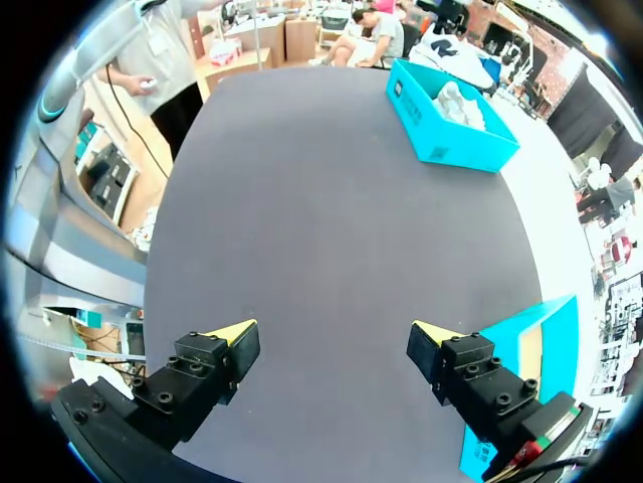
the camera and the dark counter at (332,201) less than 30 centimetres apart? No.
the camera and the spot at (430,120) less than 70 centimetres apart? Yes.
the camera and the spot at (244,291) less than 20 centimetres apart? No.
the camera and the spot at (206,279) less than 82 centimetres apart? Yes.
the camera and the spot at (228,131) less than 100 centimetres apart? Yes.
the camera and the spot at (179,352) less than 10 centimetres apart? Yes.
